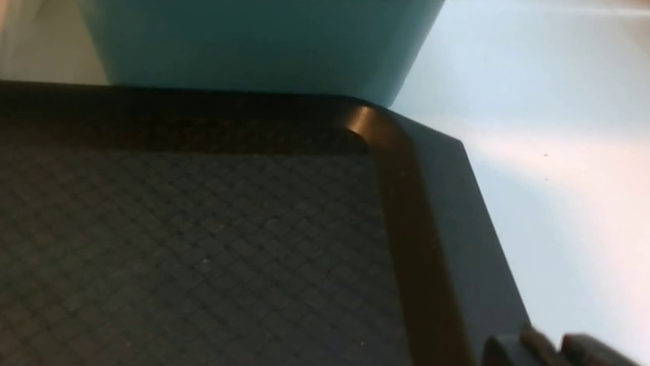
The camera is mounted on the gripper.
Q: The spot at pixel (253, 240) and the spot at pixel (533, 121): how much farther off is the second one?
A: 115 millimetres
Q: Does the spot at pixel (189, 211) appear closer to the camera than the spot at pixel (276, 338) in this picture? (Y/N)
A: N
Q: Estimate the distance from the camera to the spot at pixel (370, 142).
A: 391 millimetres
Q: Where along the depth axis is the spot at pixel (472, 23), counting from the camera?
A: 543 millimetres
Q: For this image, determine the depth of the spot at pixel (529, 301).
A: 322 millimetres
